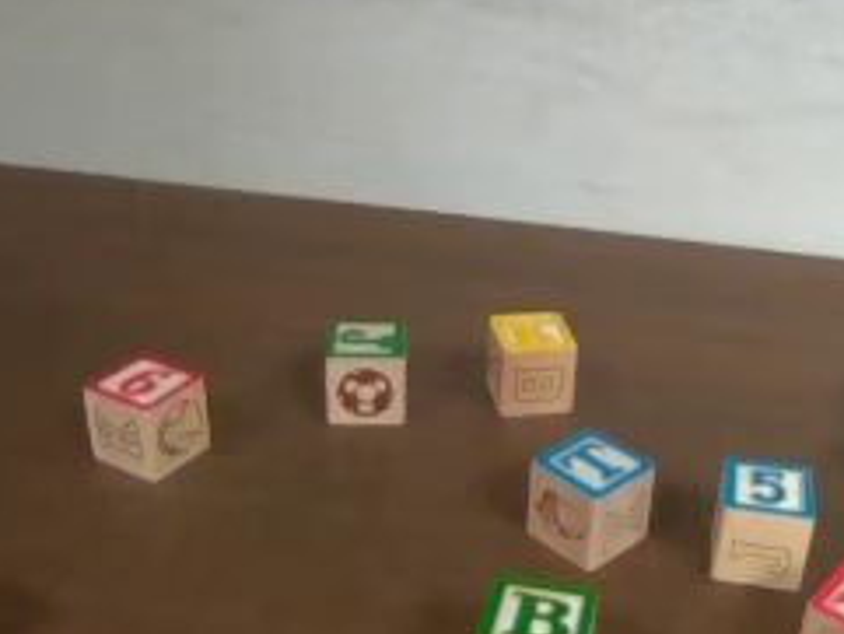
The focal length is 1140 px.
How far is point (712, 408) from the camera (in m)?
0.477
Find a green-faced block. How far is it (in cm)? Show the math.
Pixel: (534, 625)
Edge pixels: (488, 608), (592, 625)
Apparent span = √((592 - 488)² + (625 - 608)²) = 105 px
True span ≈ 2.9 cm
Distance = focal length · true span / apparent span = 1140 · 2.9 / 105 = 31.5 cm
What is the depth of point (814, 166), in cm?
60.1
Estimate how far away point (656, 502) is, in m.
0.418
